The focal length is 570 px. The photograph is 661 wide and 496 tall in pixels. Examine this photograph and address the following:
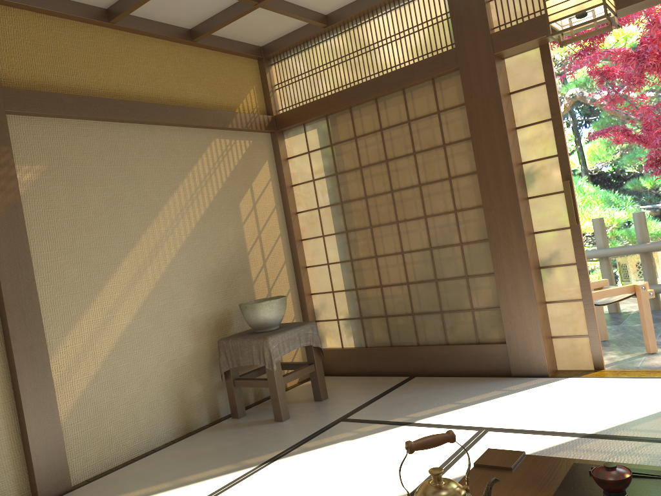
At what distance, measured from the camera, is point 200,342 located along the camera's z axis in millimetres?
4257

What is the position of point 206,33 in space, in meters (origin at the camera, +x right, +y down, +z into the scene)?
(-0.95, -1.65, 4.39)

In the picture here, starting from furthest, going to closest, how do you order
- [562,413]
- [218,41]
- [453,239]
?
1. [218,41]
2. [453,239]
3. [562,413]

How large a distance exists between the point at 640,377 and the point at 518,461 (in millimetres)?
2143

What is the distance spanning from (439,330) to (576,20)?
8.54 ft

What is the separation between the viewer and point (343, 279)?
4975mm

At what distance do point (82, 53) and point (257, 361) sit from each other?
93.8 inches

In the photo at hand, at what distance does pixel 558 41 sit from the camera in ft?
7.82

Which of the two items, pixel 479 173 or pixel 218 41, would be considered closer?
pixel 479 173

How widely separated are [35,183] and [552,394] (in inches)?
134

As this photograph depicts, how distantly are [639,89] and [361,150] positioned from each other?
13.5 feet

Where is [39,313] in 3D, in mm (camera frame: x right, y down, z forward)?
(-1676, 378, 3299)

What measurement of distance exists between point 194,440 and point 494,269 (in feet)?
7.79

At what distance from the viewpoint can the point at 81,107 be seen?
12.1 ft

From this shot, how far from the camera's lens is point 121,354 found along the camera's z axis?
375 centimetres

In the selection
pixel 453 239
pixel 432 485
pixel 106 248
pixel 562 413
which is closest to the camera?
pixel 432 485

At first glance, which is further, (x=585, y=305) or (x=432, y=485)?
(x=585, y=305)

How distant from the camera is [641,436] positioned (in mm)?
2686

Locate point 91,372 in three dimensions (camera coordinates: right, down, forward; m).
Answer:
(-1.49, 0.77, 3.57)

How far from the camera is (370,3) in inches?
174

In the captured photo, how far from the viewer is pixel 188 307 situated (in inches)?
166

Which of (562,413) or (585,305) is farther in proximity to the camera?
(585,305)

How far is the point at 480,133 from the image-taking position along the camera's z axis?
400cm
